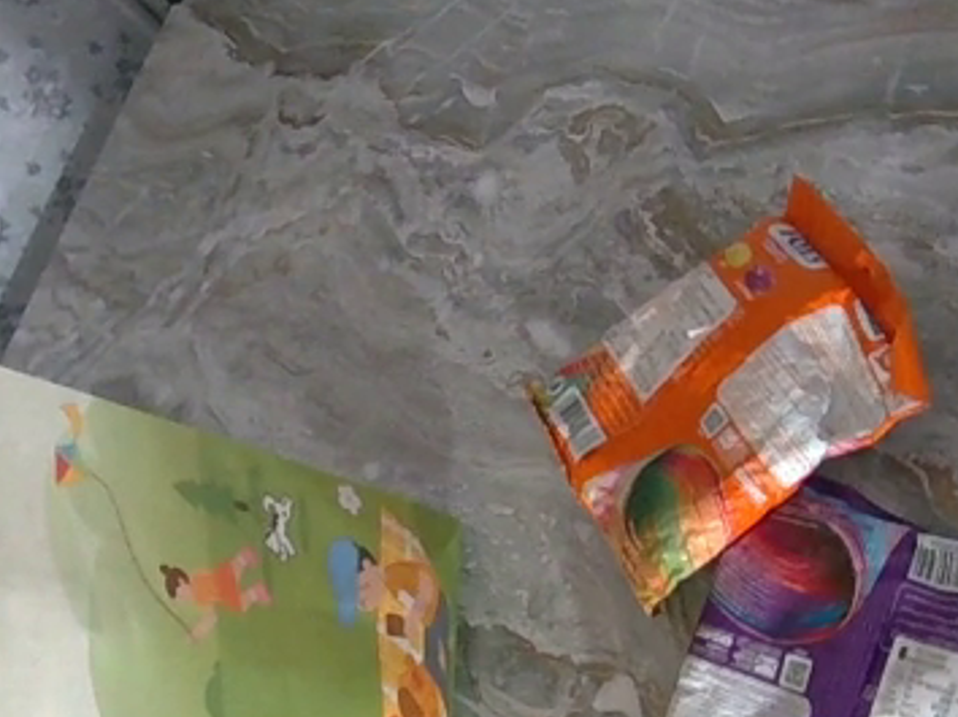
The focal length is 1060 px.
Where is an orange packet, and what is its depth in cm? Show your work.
Position in the image: (726, 388)
Edge pixels: (584, 504), (889, 271)
Size in pixels = sqrt((889 - 584)**2 + (504 - 271)**2) = 384 px
Real size ~ 15.4 cm
Depth = focal length * real size / size in pixels = 1060 * 15.4 / 384 = 42.5 cm
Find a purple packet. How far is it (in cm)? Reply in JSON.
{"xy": [875, 669], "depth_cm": 36.2}
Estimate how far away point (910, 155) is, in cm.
47.0
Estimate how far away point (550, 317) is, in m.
0.53
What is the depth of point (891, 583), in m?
0.37
